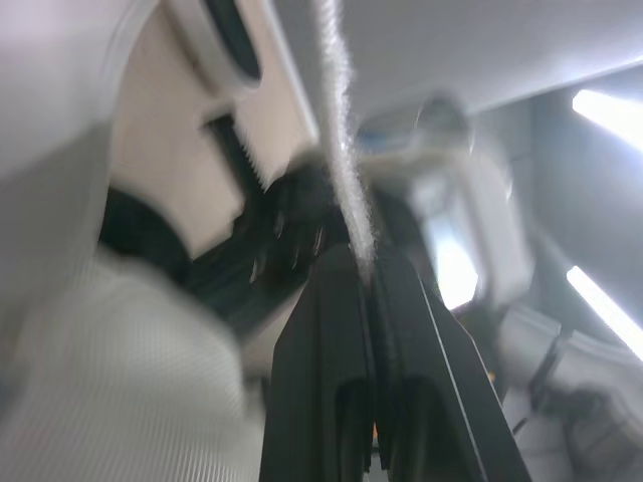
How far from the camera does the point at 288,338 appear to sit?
0.209 feet

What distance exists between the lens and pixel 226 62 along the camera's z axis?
28.2 cm

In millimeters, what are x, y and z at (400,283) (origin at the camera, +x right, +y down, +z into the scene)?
(13, 8, 70)

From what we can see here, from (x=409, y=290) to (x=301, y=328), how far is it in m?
0.02

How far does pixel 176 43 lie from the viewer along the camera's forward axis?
0.806 ft

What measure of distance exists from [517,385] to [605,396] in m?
0.06

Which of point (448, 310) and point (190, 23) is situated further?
point (190, 23)

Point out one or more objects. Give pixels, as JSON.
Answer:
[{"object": "white strap", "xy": [342, 192]}]

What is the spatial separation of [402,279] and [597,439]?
1.099 ft

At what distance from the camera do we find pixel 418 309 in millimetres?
66

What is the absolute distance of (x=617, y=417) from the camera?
300mm

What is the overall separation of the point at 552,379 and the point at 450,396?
34.0 centimetres

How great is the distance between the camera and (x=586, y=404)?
0.32 meters

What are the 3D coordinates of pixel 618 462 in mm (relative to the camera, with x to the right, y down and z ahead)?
(214, 163, 288)

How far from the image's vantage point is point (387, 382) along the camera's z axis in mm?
60

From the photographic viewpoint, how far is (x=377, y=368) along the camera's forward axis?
0.205 ft
